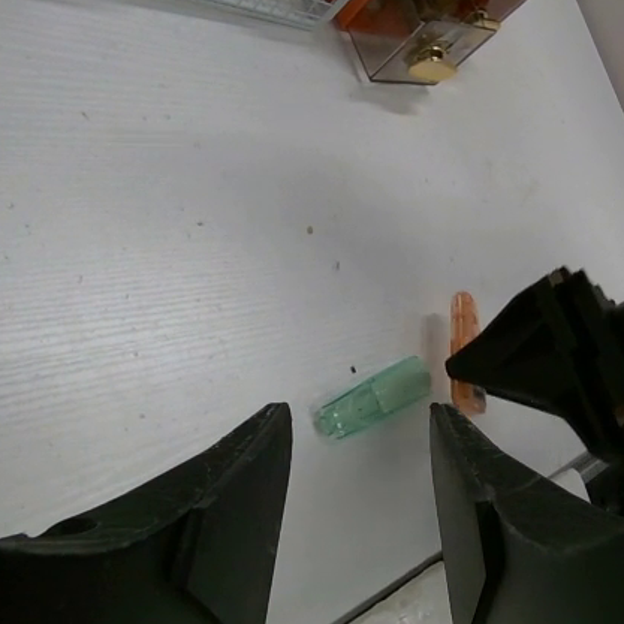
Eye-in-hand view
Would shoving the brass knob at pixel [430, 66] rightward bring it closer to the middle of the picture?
no
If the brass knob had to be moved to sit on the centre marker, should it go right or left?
left
